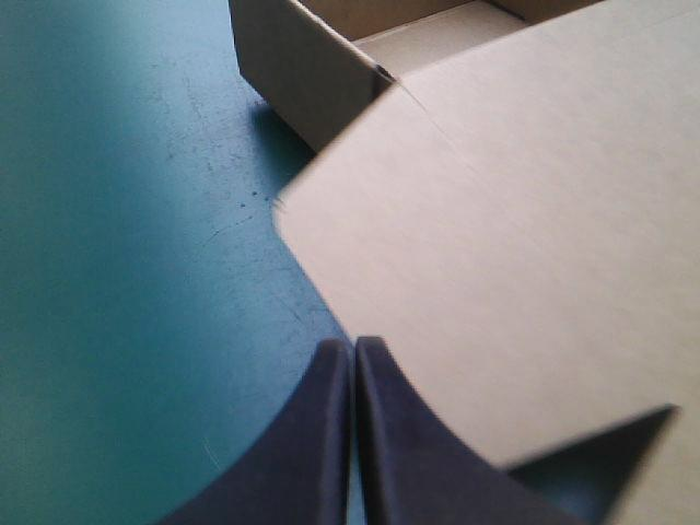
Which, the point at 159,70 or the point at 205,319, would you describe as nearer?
the point at 205,319

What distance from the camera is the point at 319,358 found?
0.105m

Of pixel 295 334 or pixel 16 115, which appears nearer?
pixel 295 334

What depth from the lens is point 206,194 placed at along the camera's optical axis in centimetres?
38.0

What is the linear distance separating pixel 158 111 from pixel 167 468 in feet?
0.955

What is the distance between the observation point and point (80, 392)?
28.4cm

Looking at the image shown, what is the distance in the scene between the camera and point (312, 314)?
0.312 meters

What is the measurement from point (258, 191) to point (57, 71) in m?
0.250

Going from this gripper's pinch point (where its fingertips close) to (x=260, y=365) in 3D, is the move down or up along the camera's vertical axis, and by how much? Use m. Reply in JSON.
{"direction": "down", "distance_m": 0.039}

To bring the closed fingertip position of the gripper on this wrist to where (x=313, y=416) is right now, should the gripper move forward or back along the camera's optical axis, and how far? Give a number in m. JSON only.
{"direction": "back", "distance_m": 0.036}

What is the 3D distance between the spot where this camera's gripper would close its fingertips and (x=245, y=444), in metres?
0.168

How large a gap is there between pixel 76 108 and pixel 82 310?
20.8 cm

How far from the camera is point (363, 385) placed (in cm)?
9.5

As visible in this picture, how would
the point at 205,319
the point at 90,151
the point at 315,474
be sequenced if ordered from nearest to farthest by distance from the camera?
the point at 315,474 < the point at 205,319 < the point at 90,151

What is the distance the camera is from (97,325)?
31.1cm

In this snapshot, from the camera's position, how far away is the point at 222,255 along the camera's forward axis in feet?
1.125

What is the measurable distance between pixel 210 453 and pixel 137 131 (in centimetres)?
26.8

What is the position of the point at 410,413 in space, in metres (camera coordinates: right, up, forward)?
(0.010, -0.028, 0.084)

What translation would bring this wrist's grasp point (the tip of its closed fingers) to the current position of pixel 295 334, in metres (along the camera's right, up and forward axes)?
(-0.030, -0.024, 0.184)

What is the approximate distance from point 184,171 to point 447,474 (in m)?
0.361

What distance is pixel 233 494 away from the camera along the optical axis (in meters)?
0.065

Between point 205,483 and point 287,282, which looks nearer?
point 205,483

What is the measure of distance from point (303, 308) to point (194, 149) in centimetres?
17.2

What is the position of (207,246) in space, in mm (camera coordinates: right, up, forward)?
(-89, -7, 348)

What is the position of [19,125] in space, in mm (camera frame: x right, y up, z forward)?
(-260, 88, 435)

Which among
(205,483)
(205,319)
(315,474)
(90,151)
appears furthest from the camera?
(90,151)

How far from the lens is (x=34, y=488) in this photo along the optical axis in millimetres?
254
